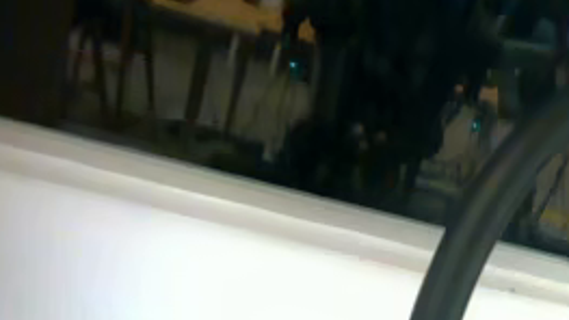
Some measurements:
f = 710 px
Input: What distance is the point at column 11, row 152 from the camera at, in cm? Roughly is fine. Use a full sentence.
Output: From the lens, the point at column 11, row 152 is about 71cm away.
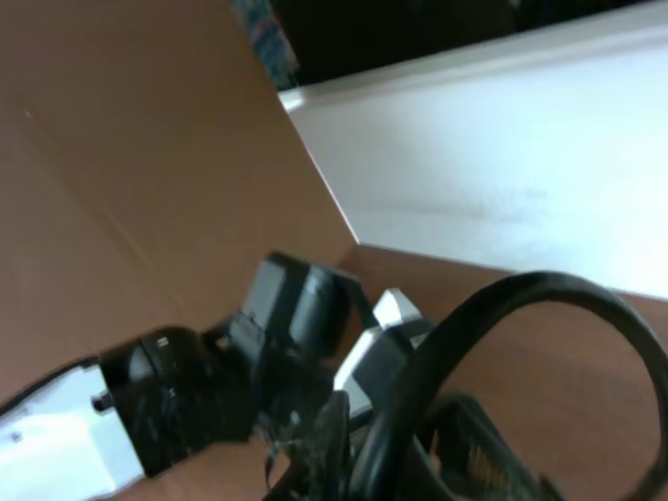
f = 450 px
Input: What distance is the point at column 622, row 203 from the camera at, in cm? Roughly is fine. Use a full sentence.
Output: From the lens, the point at column 622, row 203 is about 57cm away.
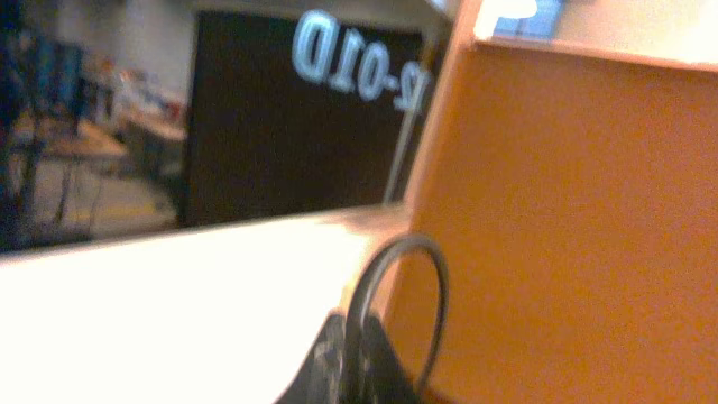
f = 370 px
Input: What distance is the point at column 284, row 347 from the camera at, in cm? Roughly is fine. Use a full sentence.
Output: From the lens, the point at column 284, row 347 is about 64cm away.
